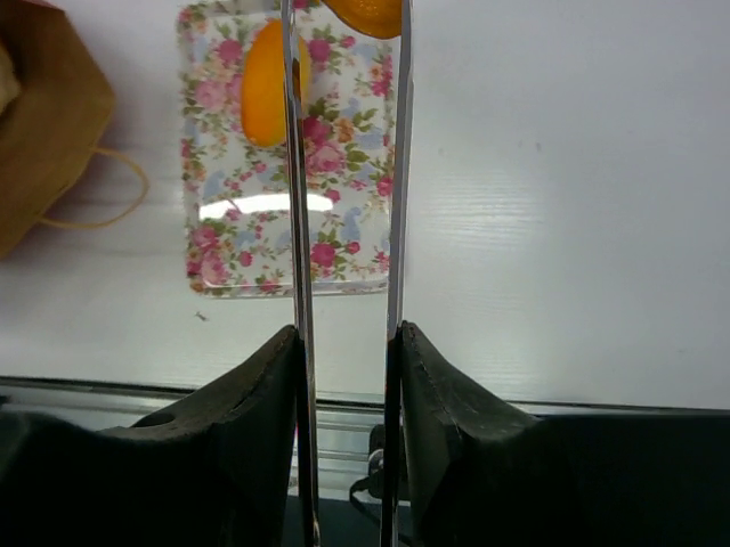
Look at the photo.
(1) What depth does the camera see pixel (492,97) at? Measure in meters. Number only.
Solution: 0.422
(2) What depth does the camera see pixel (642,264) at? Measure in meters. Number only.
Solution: 0.408
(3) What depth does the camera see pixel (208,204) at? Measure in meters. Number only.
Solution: 0.450
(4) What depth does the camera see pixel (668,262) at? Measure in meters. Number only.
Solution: 0.406
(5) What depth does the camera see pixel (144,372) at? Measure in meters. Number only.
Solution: 0.458
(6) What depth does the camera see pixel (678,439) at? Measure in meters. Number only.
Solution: 0.033
